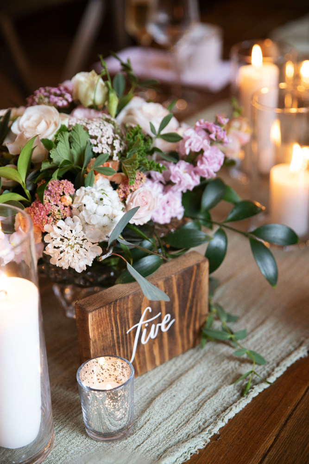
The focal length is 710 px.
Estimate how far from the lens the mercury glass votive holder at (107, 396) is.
63 cm
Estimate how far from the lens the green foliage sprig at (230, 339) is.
75 cm
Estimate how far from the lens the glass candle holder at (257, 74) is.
103 cm
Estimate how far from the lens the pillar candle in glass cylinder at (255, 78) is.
104 cm
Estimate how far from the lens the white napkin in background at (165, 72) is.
129 cm
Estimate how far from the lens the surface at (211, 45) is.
124 cm
